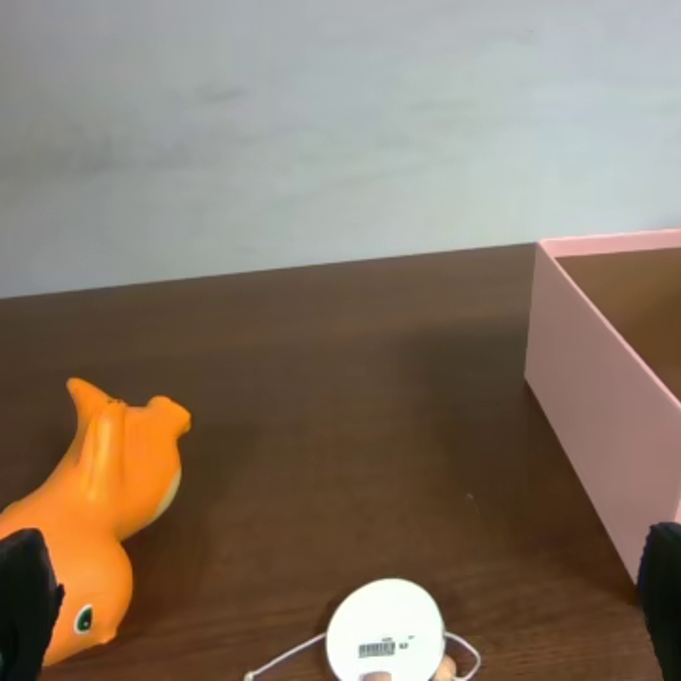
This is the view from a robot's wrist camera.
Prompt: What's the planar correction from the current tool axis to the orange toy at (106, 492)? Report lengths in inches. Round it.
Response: It's 4 in to the left and 4 in down in the gripper's frame.

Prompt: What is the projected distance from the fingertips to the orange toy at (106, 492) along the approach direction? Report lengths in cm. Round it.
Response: 15 cm from the fingertips.

